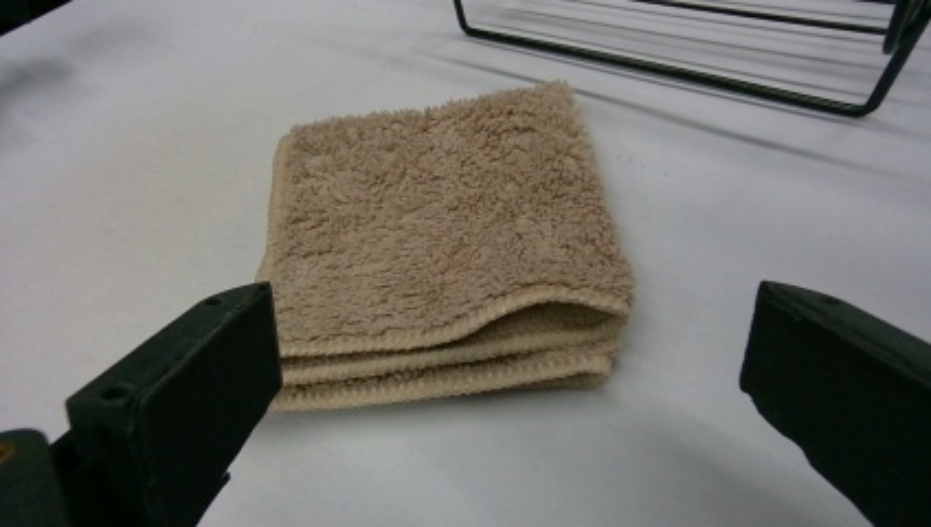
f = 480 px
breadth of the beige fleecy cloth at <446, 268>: 12.0 centimetres
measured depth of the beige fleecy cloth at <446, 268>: 14.7 centimetres
